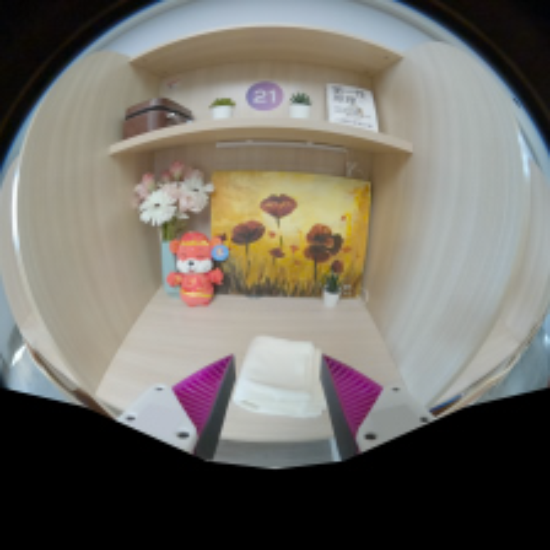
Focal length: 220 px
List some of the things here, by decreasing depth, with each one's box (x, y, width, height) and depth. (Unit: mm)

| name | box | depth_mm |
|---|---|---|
| small potted plant | [324, 260, 20, 47] | 656 |
| flower vase | [324, 290, 17, 17] | 647 |
| poppy flower painting | [211, 172, 160, 125] | 635 |
| red plush toy | [167, 231, 56, 76] | 606 |
| flower vase | [162, 241, 17, 54] | 605 |
| round purple sign | [246, 81, 36, 29] | 486 |
| white book | [327, 83, 51, 50] | 450 |
| folded white towel | [233, 336, 94, 81] | 398 |
| small potted plant | [209, 98, 27, 22] | 386 |
| small potted plant | [290, 93, 22, 25] | 383 |
| brown leather box | [123, 98, 71, 42] | 319 |

